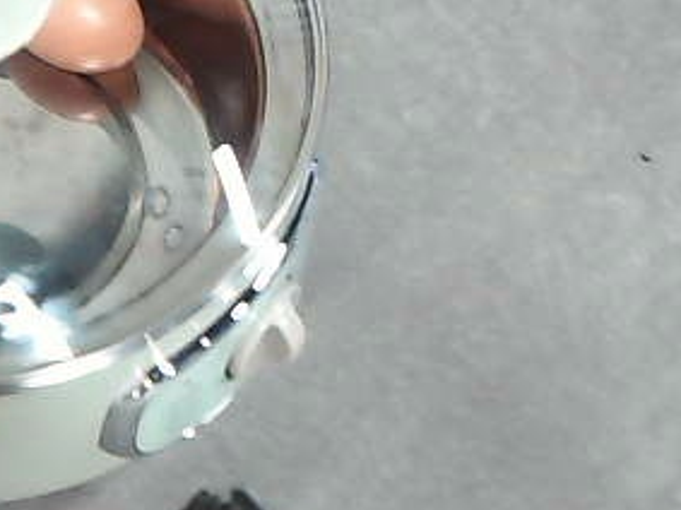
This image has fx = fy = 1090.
Along the viewing direction, how far away is the surface at (181, 499) (centimetres)?
Answer:
roughly 42.5 centimeters
100 centimeters: is the surface at (446, 369) farther than that from the camera? Write 1 for yes and 0 for no.
Answer:
0
Does the surface at (419, 419) sit beyond the 100 centimeters mark from the camera? Write 1 for yes and 0 for no.
Answer:
0
Depth estimate for the surface at (369, 419), please. [centimetres]
Answer:
roughly 45.7 centimeters
